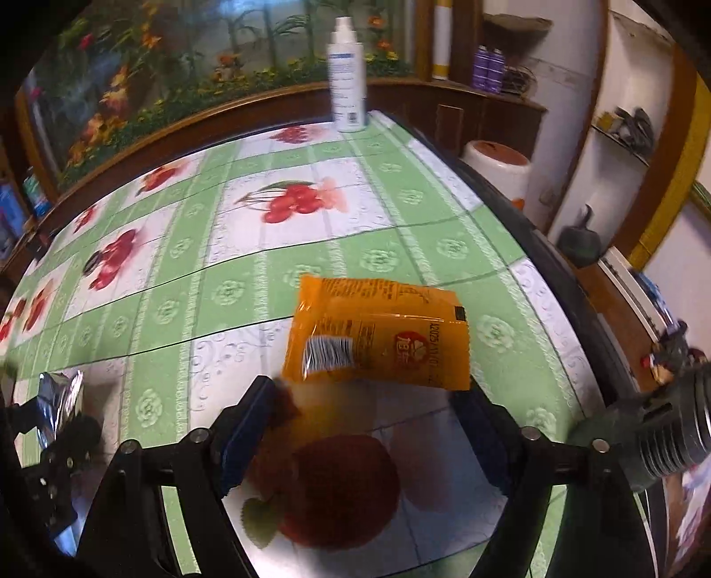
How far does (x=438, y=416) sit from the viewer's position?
0.112 meters

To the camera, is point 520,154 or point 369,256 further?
point 520,154

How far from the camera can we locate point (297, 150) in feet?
0.931

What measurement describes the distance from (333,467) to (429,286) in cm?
10.9

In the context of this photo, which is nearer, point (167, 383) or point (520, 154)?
point (167, 383)

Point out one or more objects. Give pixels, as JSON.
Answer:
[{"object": "orange sachet", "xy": [378, 338]}]

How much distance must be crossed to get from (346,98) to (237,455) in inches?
14.83

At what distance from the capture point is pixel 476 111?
2.748 ft

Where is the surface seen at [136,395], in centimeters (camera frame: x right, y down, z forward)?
(-13.5, 5.3, 11.5)

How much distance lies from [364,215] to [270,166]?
147 millimetres

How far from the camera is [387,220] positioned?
194 millimetres

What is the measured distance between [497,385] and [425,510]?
6.9 centimetres

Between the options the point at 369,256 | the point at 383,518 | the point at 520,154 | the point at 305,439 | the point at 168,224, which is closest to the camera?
the point at 383,518

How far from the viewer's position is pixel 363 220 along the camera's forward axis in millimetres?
194

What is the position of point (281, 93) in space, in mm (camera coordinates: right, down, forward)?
(-294, -769, 737)

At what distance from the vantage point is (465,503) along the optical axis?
3.46 inches

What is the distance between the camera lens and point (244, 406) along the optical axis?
88 mm

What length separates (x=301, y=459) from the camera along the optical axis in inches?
4.03
